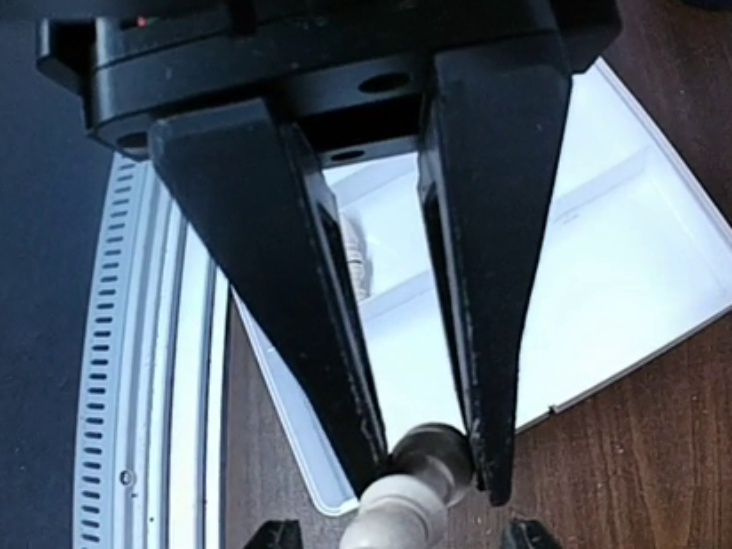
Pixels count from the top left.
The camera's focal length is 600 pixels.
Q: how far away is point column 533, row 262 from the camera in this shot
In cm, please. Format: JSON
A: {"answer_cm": 8.8}
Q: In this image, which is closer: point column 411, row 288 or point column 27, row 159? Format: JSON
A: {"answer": "point column 411, row 288"}
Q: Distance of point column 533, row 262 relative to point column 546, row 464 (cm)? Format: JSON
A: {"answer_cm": 26.9}
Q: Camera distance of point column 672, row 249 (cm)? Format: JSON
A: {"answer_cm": 33.1}
